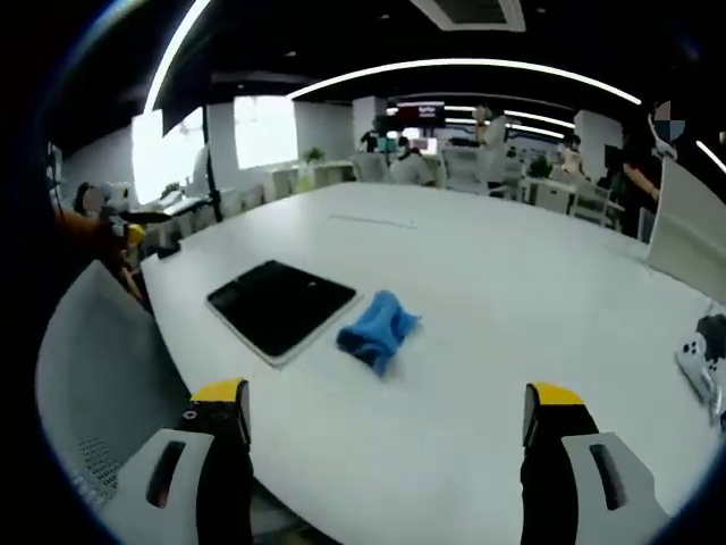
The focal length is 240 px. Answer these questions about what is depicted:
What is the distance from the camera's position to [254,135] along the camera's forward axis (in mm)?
3881

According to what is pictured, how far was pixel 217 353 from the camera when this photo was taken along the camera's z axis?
24.1 centimetres

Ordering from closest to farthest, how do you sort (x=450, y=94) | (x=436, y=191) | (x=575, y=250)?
(x=575, y=250) < (x=436, y=191) < (x=450, y=94)

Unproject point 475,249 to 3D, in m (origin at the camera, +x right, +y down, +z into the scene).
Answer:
(0.209, -0.062, 0.480)

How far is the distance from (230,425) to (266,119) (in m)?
5.696

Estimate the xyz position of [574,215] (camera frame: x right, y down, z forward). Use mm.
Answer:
(2292, -735, 2027)

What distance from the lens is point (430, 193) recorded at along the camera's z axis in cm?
100.3

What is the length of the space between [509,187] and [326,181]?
10.487 feet

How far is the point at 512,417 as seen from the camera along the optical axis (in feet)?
0.552

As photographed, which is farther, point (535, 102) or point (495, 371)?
point (535, 102)

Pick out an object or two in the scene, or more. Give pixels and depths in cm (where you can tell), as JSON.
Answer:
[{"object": "mirror", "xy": [281, 304]}, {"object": "cloth", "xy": [379, 330], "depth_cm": 23.2}, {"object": "white upright panel", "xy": [686, 233]}]

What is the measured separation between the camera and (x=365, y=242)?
0.522 metres

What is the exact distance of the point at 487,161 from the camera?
1.641 meters

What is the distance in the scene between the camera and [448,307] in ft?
1.037

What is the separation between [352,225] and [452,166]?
165.8 cm

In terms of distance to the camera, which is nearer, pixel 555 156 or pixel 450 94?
pixel 555 156

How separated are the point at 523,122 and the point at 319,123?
5.077 meters

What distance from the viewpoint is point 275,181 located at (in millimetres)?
4176
